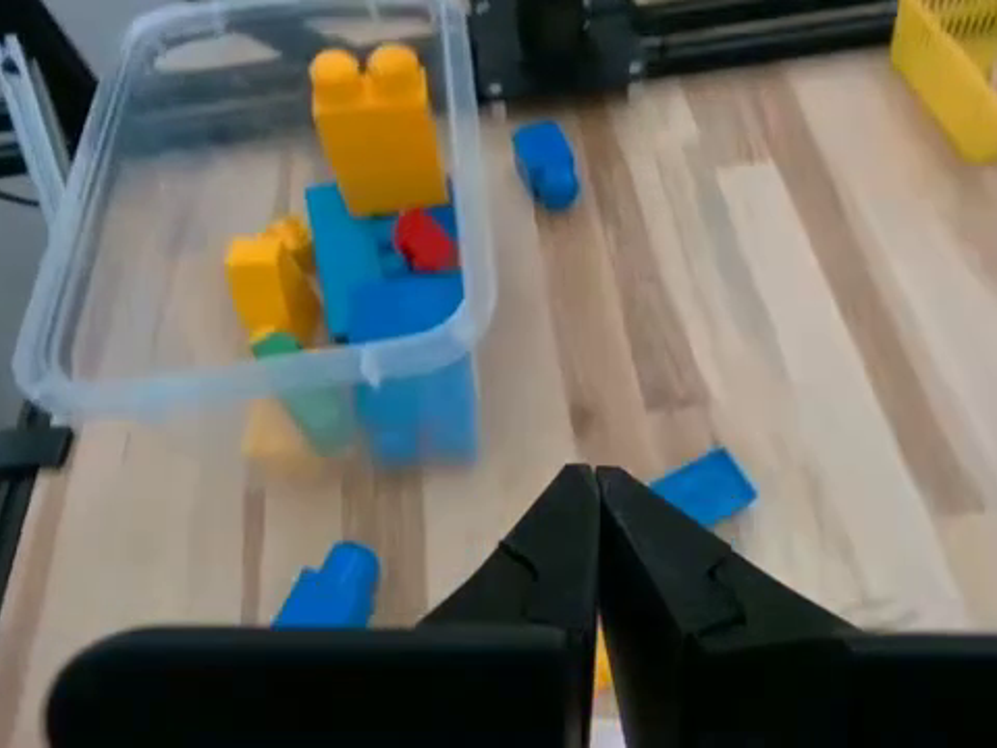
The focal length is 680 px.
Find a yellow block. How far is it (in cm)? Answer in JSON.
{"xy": [368, 104], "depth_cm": 36.7}
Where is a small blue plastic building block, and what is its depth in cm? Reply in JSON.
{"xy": [543, 154], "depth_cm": 46.8}
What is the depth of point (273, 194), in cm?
50.3
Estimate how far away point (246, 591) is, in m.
0.356
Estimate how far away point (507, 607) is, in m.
0.062
